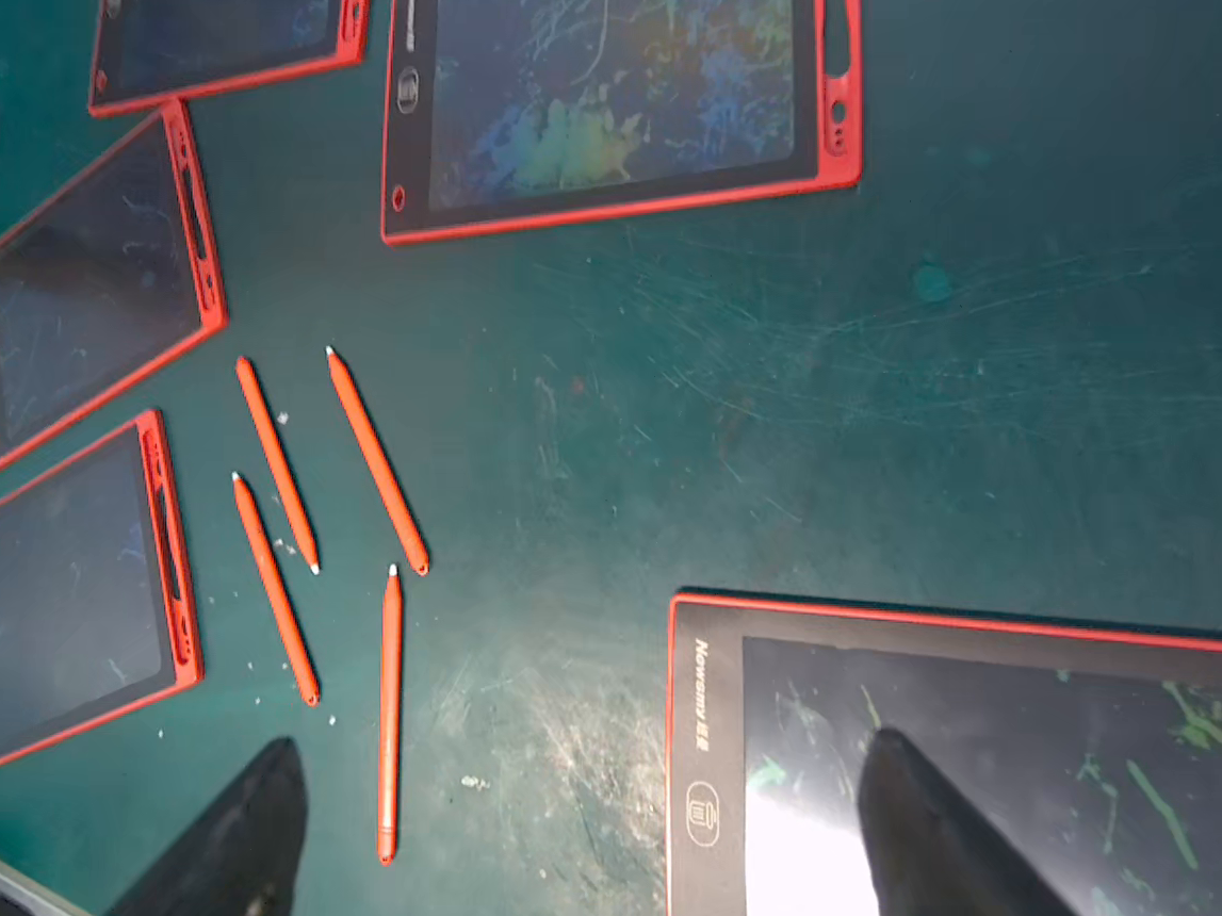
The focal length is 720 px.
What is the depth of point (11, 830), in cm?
42.1
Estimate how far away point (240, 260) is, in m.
0.40
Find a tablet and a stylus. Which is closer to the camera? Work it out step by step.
Tablet: pixel (64, 612), depth ≈ 42.3 cm
Stylus: pixel (242, 492), depth ≈ 37.7 cm
Depths: 37.7 < 42.3
Closer: stylus
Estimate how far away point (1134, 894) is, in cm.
21.5
